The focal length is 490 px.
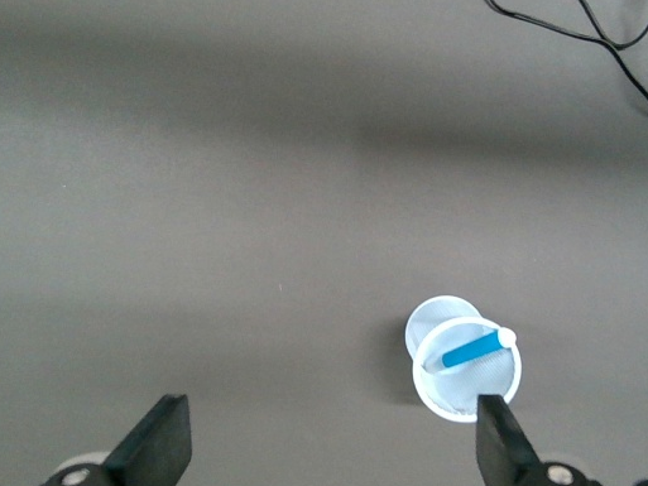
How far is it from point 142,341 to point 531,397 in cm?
40.6

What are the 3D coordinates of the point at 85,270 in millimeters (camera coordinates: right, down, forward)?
(-242, 28, 512)

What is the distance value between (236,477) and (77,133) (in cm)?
38.9

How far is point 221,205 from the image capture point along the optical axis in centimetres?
50.0

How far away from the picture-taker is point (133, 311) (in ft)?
1.68

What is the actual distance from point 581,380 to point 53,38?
0.64 m

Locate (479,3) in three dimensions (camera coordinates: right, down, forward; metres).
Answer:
(0.156, -0.241, 0.476)

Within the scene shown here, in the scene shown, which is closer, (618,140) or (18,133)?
(618,140)

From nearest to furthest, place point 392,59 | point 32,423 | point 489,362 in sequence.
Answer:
point 489,362, point 392,59, point 32,423

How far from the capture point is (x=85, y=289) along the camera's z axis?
0.51 metres

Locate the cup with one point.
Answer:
(470, 391)

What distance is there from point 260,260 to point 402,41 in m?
0.26

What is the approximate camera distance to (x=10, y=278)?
51.6 centimetres

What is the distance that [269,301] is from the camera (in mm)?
503

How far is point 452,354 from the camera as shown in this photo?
44.2 cm

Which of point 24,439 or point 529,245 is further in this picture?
point 24,439

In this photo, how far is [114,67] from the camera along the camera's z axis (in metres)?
0.50

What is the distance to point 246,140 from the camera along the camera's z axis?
1.625 ft
